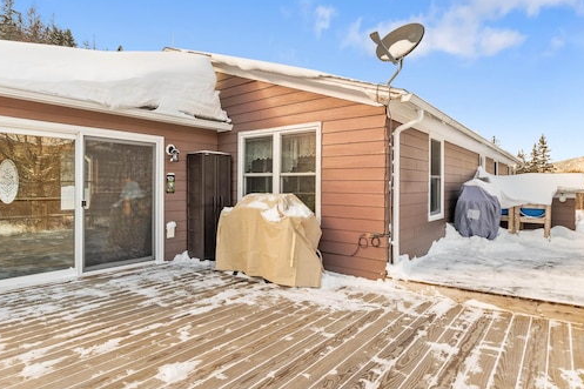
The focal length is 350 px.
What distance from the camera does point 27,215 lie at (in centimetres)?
405

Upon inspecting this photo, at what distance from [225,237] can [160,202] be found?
1329mm

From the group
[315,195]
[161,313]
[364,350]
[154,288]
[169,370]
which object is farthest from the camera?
[315,195]

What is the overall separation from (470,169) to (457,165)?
4.07 ft

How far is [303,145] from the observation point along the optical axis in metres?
5.13

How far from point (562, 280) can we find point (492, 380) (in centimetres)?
272

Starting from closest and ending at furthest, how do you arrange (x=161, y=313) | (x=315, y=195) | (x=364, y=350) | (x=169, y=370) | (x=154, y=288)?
(x=169, y=370)
(x=364, y=350)
(x=161, y=313)
(x=154, y=288)
(x=315, y=195)

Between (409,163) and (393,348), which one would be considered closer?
(393,348)

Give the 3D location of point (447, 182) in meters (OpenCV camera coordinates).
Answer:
(3.08, -0.24, 7.14)

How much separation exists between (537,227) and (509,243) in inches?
88.2

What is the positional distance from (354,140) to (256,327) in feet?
8.92

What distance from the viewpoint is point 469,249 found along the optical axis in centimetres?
617

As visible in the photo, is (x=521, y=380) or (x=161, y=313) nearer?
(x=521, y=380)

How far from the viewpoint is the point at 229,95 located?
599 cm

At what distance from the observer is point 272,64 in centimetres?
508

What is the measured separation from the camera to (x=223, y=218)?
186 inches

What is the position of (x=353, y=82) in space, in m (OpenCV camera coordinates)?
(0.76, -1.40, 4.37)

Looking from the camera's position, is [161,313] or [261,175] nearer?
[161,313]

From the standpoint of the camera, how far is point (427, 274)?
175 inches

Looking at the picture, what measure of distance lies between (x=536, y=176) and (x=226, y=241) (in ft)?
23.5

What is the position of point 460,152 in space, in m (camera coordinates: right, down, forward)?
(3.72, -0.95, 7.96)

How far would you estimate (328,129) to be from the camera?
4.82 metres

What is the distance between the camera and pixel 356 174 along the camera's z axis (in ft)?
15.2
